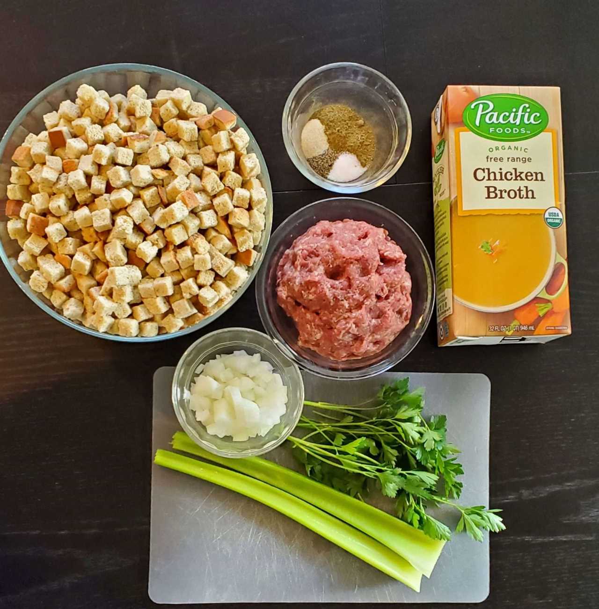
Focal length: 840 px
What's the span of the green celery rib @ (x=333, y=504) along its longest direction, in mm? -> 239mm.
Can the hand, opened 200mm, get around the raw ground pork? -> Yes.
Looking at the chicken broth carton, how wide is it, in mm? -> 102mm.
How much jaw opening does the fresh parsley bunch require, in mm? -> 98mm.
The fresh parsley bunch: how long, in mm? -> 189mm.
